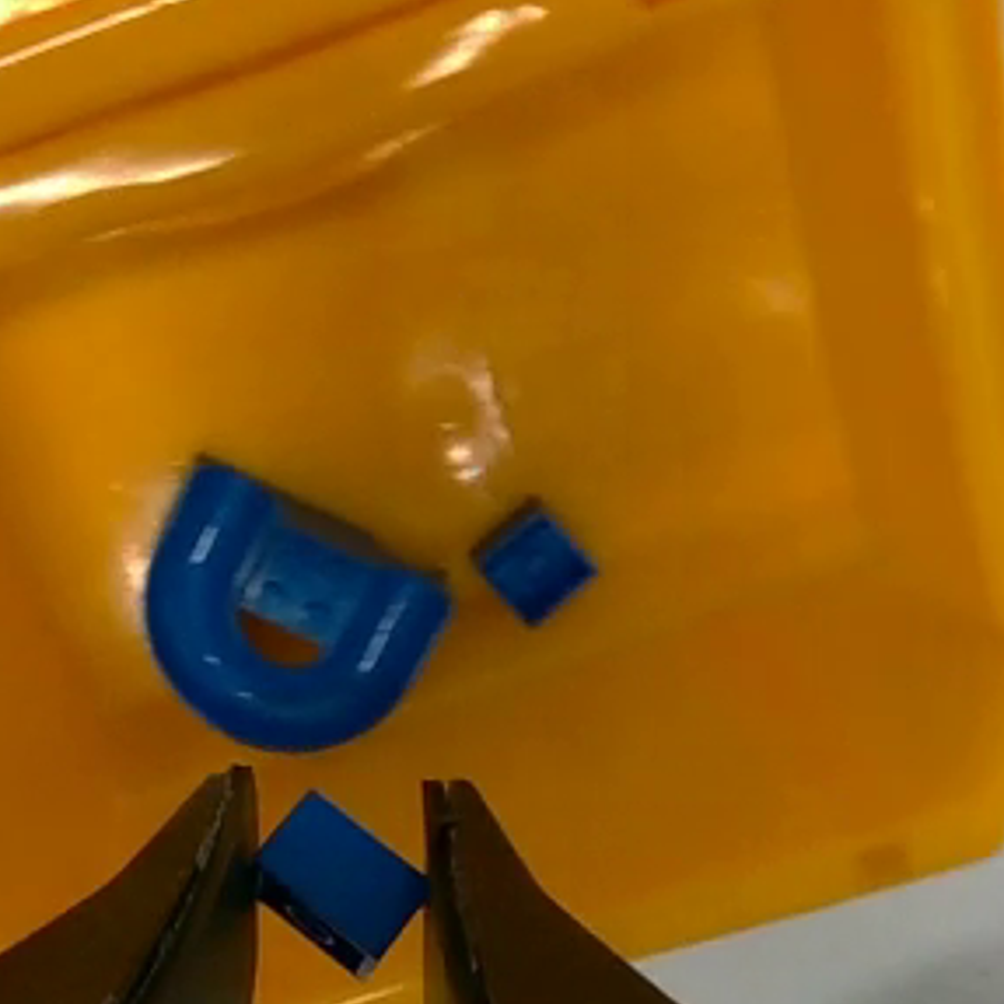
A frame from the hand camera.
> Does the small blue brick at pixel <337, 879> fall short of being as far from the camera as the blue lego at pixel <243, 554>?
yes
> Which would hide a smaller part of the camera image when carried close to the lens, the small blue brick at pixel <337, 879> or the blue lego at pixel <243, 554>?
the small blue brick
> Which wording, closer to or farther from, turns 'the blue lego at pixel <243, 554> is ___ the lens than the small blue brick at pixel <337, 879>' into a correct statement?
farther from
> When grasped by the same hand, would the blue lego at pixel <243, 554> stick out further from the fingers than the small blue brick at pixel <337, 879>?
yes
